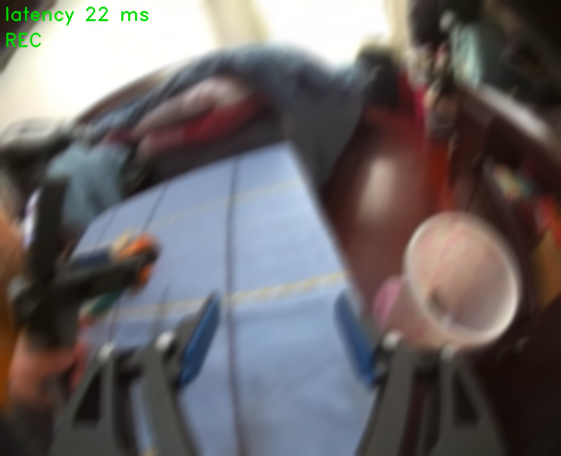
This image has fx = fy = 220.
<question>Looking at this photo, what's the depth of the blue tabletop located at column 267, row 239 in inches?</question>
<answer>9.1</answer>
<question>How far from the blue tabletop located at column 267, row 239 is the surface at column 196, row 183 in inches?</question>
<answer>9.0</answer>
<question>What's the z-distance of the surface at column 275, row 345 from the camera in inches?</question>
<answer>6.0</answer>
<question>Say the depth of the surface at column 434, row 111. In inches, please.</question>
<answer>46.0</answer>
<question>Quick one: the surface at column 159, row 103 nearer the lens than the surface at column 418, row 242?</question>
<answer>No.</answer>
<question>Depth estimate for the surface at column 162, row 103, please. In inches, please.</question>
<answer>19.7</answer>
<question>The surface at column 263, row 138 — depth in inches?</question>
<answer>18.5</answer>
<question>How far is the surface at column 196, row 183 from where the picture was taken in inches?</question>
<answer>14.8</answer>
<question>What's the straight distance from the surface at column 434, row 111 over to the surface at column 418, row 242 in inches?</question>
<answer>69.4</answer>
